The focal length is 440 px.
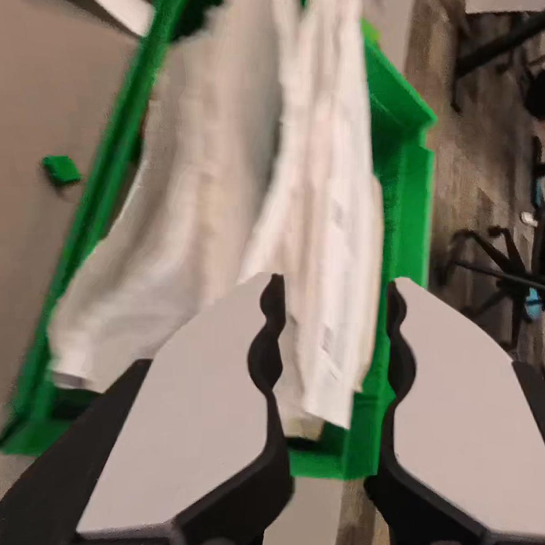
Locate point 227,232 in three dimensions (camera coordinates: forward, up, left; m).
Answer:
(0.166, 0.013, 0.014)

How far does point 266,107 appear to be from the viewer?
7.51 inches

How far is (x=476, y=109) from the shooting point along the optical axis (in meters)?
2.442

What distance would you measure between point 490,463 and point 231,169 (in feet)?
0.455

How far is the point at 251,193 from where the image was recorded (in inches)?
6.99

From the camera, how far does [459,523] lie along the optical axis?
5.7 cm

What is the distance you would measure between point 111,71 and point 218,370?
310 mm

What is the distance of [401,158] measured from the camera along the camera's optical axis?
1.203ft

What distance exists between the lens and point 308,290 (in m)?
0.183

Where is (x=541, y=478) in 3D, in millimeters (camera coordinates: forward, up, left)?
(61, -32, -42)

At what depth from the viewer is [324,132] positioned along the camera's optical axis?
0.645 feet

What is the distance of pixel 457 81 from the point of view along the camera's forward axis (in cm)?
230.2

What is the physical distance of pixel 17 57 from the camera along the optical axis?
305 mm

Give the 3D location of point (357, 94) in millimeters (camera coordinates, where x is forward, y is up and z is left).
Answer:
(223, 87, -45)
